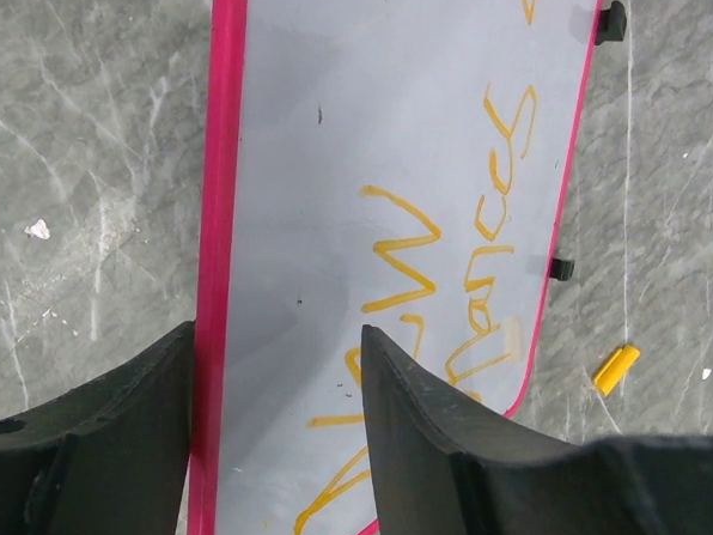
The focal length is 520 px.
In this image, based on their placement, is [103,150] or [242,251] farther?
[103,150]

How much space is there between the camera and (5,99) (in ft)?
0.82

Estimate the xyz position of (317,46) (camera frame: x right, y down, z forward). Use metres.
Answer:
(-0.010, -0.058, 0.135)

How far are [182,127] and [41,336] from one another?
0.14 metres

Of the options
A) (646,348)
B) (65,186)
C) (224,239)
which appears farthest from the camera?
(646,348)

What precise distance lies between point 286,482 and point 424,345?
3.37 inches

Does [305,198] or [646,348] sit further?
[646,348]

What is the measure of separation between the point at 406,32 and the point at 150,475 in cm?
14.6

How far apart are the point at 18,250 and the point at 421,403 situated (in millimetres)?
265

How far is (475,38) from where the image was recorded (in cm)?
20.4

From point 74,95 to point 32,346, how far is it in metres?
0.14

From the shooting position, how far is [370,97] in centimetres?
15.8

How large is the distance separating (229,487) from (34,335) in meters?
0.20

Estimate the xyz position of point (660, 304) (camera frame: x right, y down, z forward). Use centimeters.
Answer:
(23.1, 2.9, 41.7)

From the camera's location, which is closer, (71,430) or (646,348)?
(71,430)

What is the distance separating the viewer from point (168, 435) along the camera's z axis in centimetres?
10.6

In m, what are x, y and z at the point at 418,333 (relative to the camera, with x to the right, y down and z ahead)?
(0.025, 0.027, 0.215)

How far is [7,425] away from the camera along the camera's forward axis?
0.07m

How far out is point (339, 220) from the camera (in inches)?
6.21

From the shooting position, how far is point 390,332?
196 millimetres

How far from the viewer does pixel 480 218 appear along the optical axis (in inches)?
9.52

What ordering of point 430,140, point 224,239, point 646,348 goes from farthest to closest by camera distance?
point 646,348 → point 430,140 → point 224,239

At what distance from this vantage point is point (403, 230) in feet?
0.62
